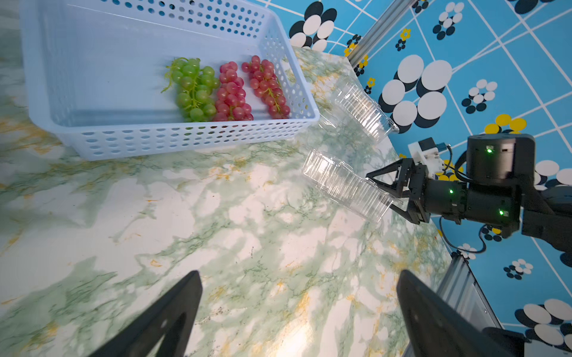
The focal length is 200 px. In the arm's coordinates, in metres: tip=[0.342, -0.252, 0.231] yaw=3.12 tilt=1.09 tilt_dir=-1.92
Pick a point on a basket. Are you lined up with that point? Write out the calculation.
Basket: at (100, 48)
Spot straight below the gripper: (204, 288)
Error right in the image ~ -0.206 m
Error up in the image ~ 0.279 m
Image right, in the arm's axes = (cos(yaw), sin(yaw)) = (cos(3.12), sin(3.12)) = (-1.000, 0.022)
Image up, in the arm's axes = (-sin(yaw), cos(yaw)) = (-0.022, -1.000)
Move = error right * image right + error up * image up = -0.206 * (-1.000, 0.022) + 0.279 * (-0.022, -1.000) = (0.200, -0.284) m
Target = tip + move = (0.342, -0.252) + (0.200, -0.284) = (0.542, -0.536) m
Length of the move = sqrt(0.200**2 + (-0.284)**2) = 0.347 m
Lined up (within 0.02 m)? 0.347 >= 0.02, so no
